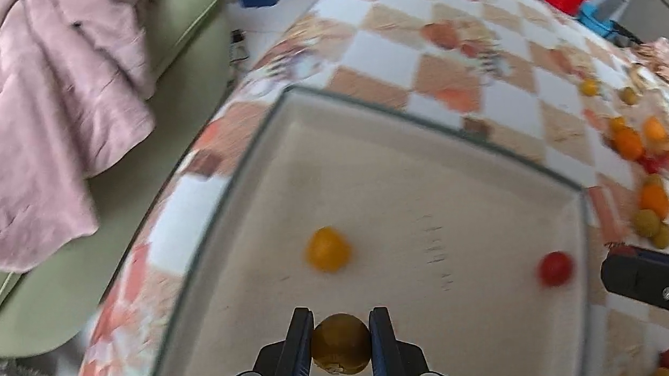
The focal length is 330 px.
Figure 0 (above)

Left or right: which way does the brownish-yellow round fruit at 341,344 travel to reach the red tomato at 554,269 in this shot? Right
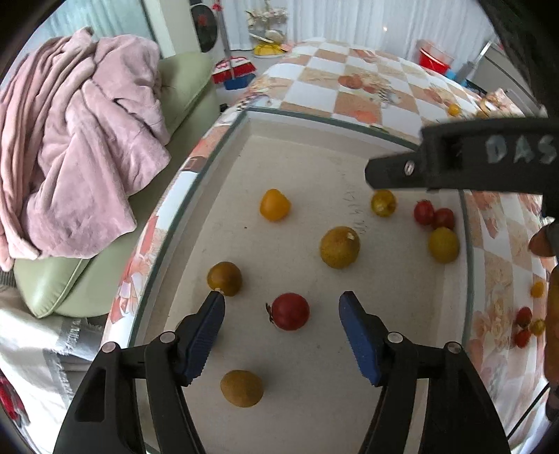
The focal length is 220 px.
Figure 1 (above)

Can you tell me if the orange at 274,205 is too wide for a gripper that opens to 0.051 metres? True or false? False
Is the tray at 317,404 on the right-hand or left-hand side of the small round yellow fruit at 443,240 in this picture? Left
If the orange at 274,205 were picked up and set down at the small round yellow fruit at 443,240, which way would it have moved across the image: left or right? Right
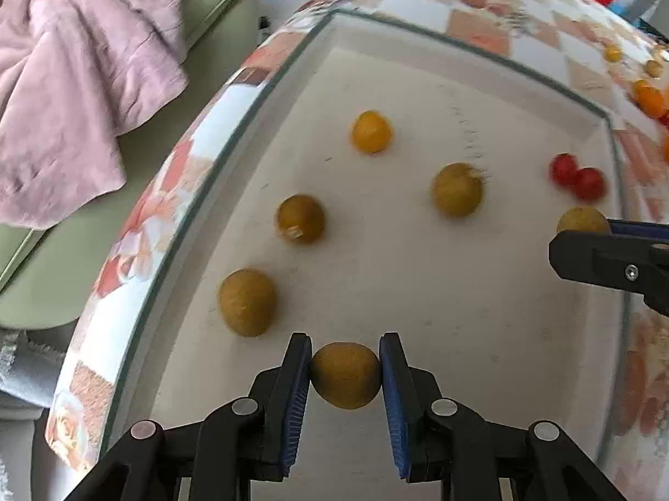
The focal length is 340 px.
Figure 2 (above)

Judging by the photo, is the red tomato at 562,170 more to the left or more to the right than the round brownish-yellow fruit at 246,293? Right
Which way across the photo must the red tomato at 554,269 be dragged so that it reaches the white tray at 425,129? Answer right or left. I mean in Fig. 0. Left
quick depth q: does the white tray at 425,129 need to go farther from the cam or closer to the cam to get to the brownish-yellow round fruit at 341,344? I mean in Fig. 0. Closer
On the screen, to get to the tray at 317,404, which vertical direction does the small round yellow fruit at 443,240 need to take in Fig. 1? Down
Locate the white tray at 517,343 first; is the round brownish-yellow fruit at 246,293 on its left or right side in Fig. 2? Left
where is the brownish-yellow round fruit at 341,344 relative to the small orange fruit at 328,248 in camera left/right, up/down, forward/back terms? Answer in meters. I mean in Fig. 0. 0.007 metres right; 0.031 metres down; 0.056 metres back
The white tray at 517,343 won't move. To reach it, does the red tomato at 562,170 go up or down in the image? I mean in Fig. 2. Down
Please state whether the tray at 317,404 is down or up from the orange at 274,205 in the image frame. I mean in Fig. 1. Down
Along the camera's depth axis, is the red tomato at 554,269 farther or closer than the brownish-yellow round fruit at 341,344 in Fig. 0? Farther
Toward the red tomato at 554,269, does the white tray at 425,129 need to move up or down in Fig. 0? Down
